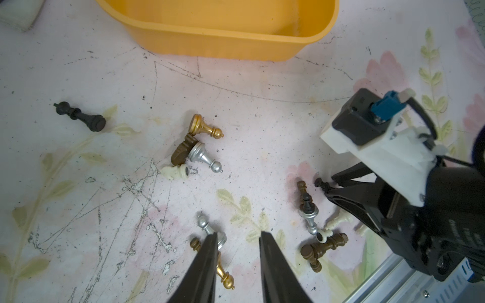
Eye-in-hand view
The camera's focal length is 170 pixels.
[request] The brown pawn @ (180, 154): nearer than 12 inches to the end effector's fingertips? Write 1 for yes and 0 for no.
[reply] 1
[request] Give the sideways, vertical and forward/back distances from the fingertips to the brass-gold pawn @ (197, 127). Report lengths in inches.
[reply] left by 1.9; up by 0.8; forward by 4.7
